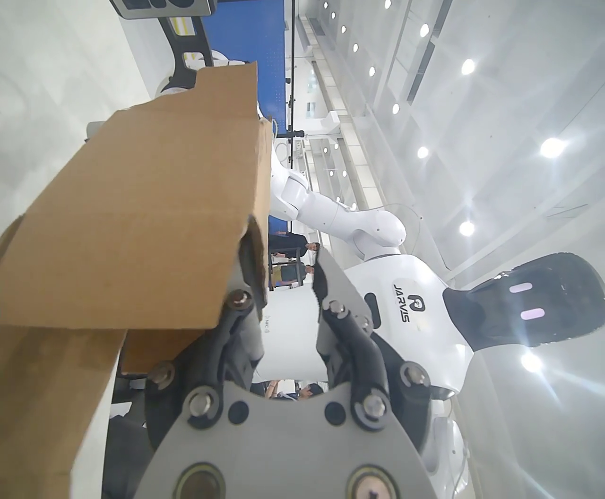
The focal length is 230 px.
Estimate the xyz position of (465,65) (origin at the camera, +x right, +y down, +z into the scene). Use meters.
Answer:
(2.955, -3.151, 3.457)

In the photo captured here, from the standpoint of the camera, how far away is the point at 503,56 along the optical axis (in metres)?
2.915

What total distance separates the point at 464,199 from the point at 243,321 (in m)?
5.117

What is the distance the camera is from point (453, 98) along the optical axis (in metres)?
3.803

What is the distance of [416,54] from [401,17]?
3.153 ft

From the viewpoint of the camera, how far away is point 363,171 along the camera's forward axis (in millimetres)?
5930

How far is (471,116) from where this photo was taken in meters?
3.627

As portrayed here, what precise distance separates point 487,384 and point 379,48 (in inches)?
285.32

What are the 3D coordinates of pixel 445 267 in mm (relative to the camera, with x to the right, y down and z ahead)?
(3115, 265, 4422)

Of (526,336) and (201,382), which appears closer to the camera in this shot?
(201,382)

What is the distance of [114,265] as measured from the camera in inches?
2.55

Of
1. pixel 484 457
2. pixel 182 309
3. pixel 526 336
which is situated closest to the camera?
pixel 182 309

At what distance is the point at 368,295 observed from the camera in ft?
1.485

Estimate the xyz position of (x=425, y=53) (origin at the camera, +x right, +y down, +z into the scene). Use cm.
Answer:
(263.2, -385.9, 404.9)

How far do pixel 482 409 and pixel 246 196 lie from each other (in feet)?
18.622

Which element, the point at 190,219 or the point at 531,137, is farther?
the point at 531,137

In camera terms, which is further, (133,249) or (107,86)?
(107,86)

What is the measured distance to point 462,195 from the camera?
13.045 feet

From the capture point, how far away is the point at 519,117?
2.966m

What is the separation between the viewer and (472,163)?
3749 mm

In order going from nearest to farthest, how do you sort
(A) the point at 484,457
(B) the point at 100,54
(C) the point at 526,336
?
(B) the point at 100,54 < (C) the point at 526,336 < (A) the point at 484,457

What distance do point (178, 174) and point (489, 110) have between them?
509.7 centimetres

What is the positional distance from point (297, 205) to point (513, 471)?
583.0 centimetres
